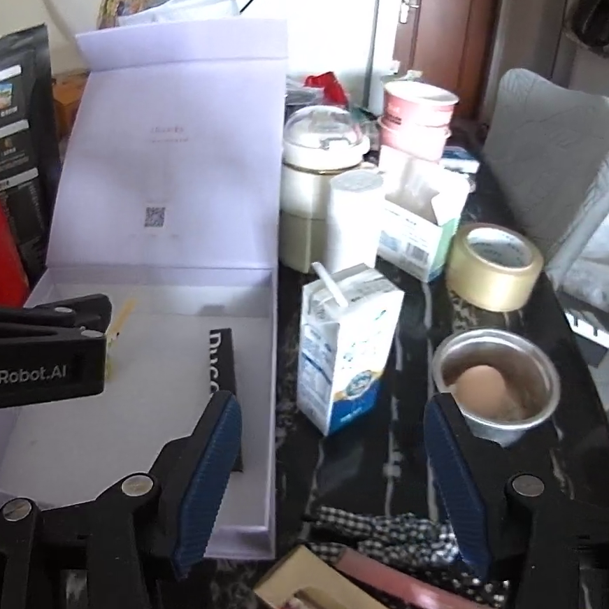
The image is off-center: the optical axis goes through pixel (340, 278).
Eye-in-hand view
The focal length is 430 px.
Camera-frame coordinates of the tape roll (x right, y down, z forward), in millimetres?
(150, -22, 419)
